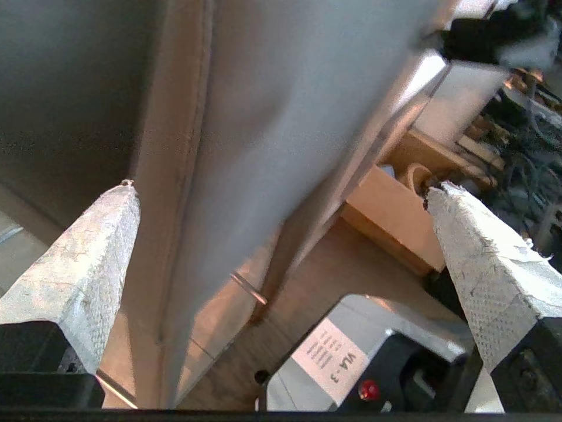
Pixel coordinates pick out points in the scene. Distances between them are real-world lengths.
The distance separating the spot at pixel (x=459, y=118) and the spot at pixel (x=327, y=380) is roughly 92.7 cm.
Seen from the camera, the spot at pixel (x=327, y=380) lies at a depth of 58.3 cm.
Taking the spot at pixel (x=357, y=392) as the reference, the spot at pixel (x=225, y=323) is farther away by 26.3 cm.
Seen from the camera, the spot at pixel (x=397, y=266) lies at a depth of 113.7 cm.
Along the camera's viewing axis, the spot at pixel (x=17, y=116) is 31.0 cm out.
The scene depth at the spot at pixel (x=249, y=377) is 79.0 cm.
